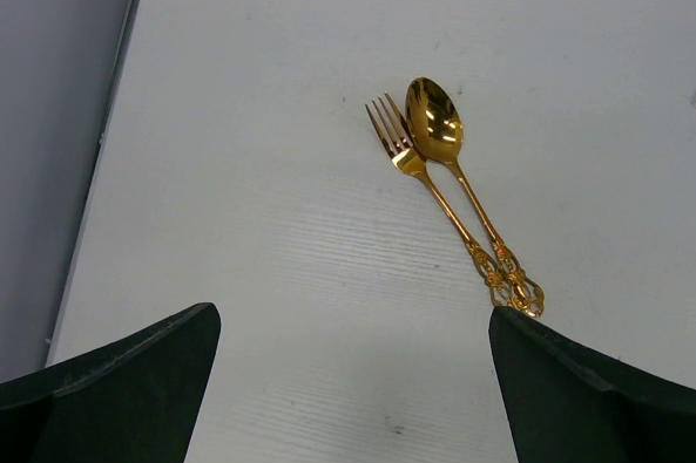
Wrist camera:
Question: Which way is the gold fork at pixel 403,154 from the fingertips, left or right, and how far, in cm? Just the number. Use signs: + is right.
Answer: 3.0

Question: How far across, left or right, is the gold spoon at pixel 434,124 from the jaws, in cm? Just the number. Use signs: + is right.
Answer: 5.3

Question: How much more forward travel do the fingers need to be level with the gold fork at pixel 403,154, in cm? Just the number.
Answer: 21.9

